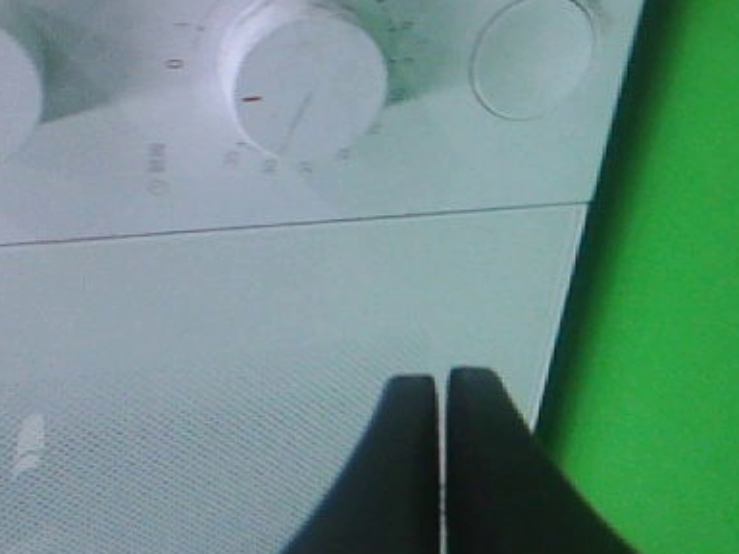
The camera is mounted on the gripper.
how far apart the button seen at (534, 56) and the point at (185, 326)
Give it in cm. Just the number.
=> 11.6
depth of the button seen at (534, 56)
Give it in cm. Just the number.
=> 23.8
What's the depth of the point at (537, 147) in this frame? Give it in cm. Just the number.
=> 25.5
Tell me if the point at (139, 472) is nearer to the camera than 40 cm. Return a boolean.
=> true
Let me know the depth of the point at (599, 451). Give it in cm. Just the number.
=> 29.4
distance from camera to the point at (185, 326)? Give it in cm. Just the number.
=> 26.2
how far is the point at (537, 147) from the point at (139, 472) in real life
Give it in cm. Just the number.
=> 14.6
